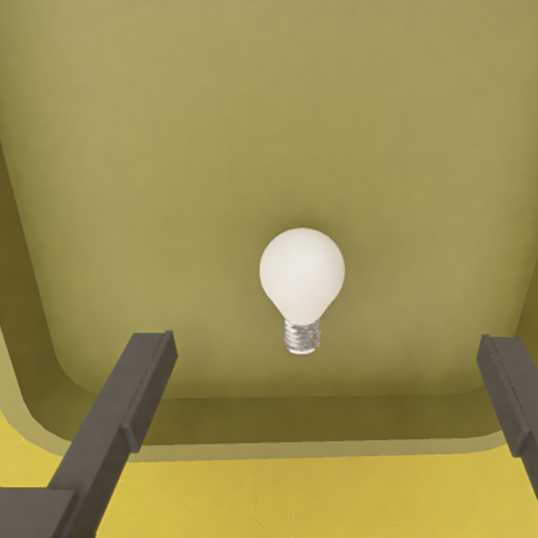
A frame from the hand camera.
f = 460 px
Question: pointing line of jaws within 0.8 in of the tray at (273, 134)
Format: JSON
Answer: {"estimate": false}

Question: How far off are the gripper fingertips from the bulb (inches)? Format: JSON
Answer: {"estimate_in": 0.7}

Question: From the wrist camera view, how far is pixel (38, 87) from the fingertips (inches)? Format: JSON
Answer: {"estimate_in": 4.1}

Question: Could you say whether pixel (515, 511) or pixel (471, 193) is closer to the end effector tips? Format: JSON
Answer: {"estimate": "pixel (471, 193)"}

Question: How much more forward travel do the fingers need to be level with the tray (inches)? Format: JSON
Answer: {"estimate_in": 1.5}

